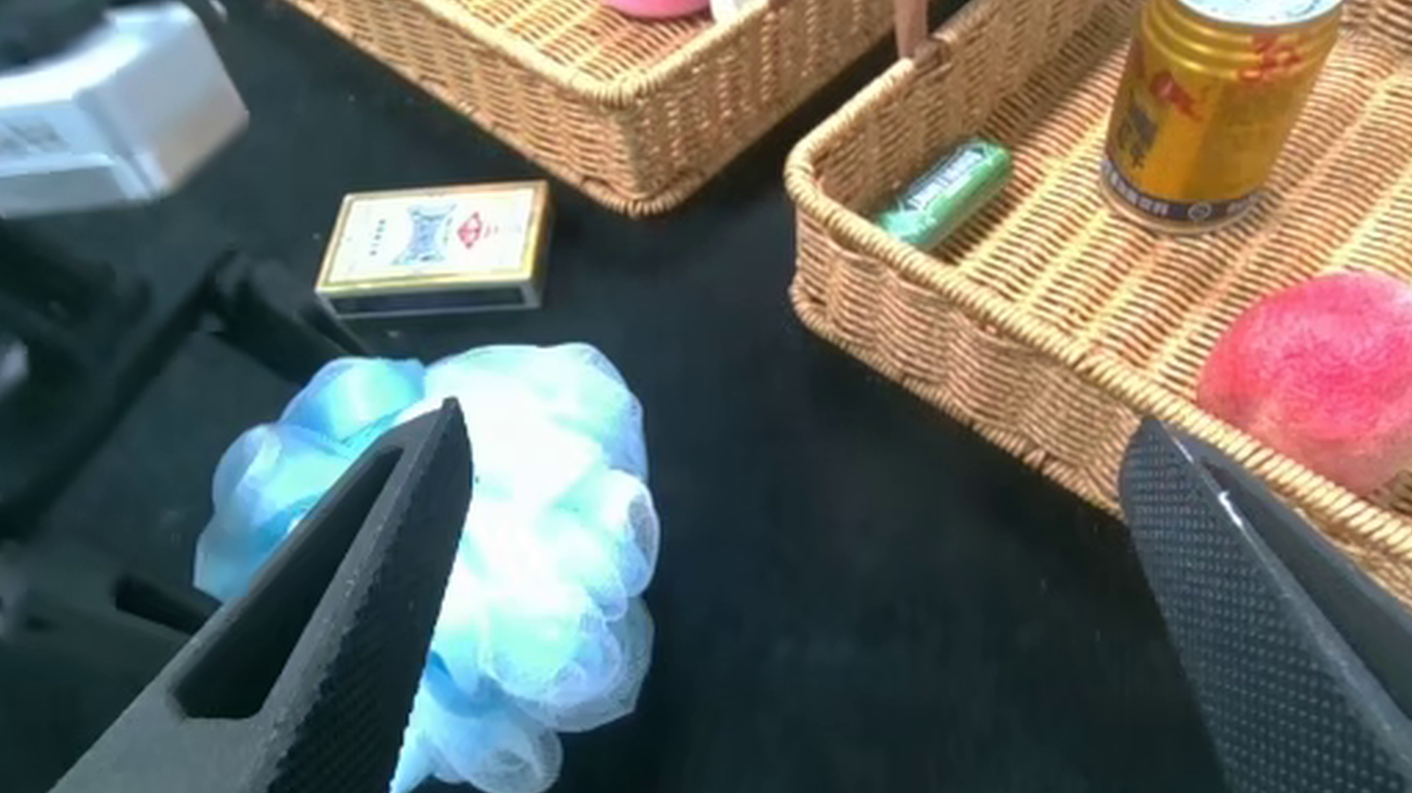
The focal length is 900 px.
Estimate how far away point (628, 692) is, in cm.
25.0
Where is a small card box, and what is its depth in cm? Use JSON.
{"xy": [435, 239], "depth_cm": 39.5}
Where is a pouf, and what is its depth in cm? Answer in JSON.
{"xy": [542, 545], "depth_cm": 23.5}
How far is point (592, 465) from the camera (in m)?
0.250
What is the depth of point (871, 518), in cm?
32.5
